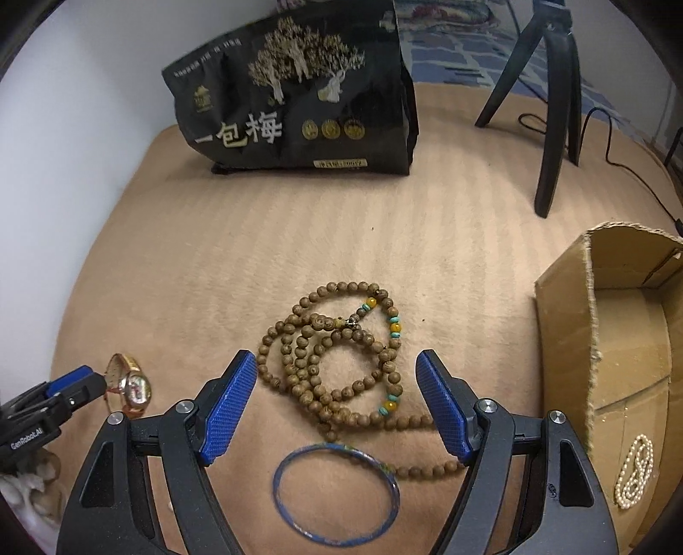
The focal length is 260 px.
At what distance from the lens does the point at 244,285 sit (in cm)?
18.3

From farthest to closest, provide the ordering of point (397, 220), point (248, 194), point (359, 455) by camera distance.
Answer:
point (248, 194) → point (397, 220) → point (359, 455)

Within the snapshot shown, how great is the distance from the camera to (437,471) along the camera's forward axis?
103 millimetres

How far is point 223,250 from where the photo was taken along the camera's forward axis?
8.06 inches

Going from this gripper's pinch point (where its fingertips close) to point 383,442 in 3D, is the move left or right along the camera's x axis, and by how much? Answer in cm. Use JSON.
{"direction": "right", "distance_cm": 2.4}

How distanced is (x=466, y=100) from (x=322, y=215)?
252 mm

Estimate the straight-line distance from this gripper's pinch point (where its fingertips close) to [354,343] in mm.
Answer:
20

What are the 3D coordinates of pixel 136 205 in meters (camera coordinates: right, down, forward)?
(-0.299, -0.117, 0.297)

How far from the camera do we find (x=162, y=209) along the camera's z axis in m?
0.265

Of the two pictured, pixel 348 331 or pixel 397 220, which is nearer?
pixel 348 331

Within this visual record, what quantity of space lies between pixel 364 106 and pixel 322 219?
92 millimetres

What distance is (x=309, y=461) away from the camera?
0.395 ft

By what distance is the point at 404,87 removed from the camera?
139 millimetres

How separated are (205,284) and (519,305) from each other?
8.91 inches

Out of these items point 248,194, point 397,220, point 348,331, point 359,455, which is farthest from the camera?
point 248,194

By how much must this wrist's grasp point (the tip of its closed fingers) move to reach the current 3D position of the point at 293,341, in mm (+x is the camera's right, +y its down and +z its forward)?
(-26, -2, 24)

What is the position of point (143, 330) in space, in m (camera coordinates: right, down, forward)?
(-0.176, 0.042, 0.190)

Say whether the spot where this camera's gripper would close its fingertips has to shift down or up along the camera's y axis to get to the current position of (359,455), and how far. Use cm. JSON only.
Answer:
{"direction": "down", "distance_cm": 5.1}

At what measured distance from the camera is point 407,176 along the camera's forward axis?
197mm

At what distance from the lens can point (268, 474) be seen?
0.120m

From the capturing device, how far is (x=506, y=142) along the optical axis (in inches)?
7.77

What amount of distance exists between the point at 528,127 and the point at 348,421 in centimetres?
33.1

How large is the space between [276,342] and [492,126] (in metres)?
0.300

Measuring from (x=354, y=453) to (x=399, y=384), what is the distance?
0.146 feet

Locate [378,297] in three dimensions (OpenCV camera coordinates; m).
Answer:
(0.025, 0.008, 0.152)

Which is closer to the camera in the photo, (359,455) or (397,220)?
(359,455)

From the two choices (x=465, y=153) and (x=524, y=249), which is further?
(x=465, y=153)
